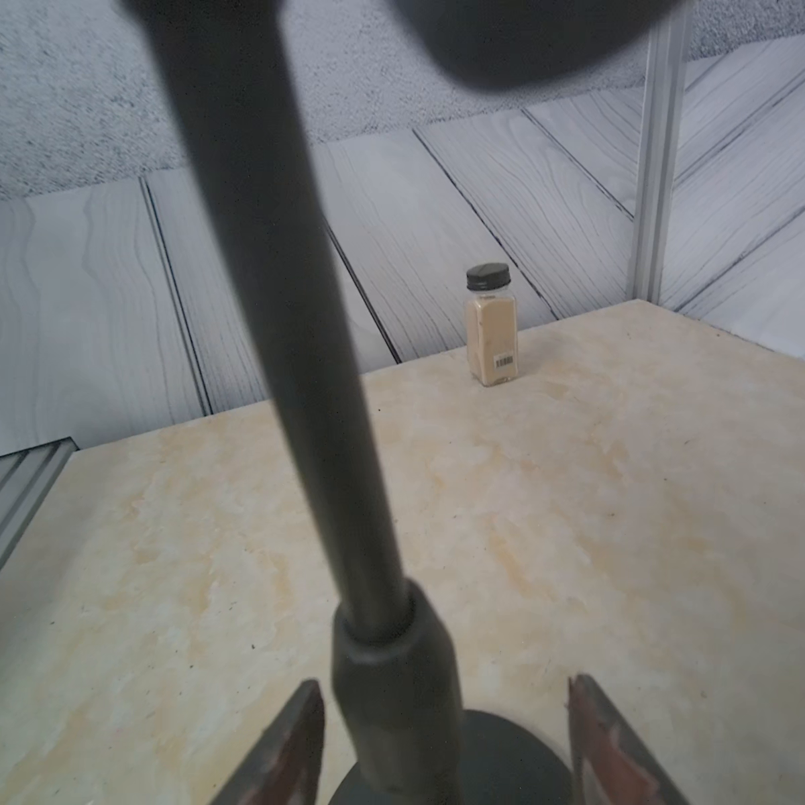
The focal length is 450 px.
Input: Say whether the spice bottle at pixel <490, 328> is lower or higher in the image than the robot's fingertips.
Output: higher
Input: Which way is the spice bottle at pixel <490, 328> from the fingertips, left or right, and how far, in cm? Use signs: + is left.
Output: -3.7
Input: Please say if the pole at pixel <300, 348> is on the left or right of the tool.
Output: left
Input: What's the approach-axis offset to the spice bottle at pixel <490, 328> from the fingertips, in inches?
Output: 14.7
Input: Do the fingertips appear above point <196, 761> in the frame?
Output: yes
